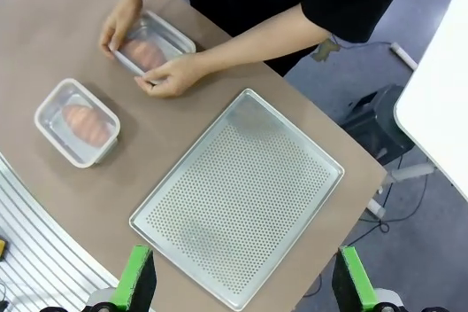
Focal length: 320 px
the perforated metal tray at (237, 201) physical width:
41 cm
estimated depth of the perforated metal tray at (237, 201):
69 cm
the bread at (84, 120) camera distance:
62 cm
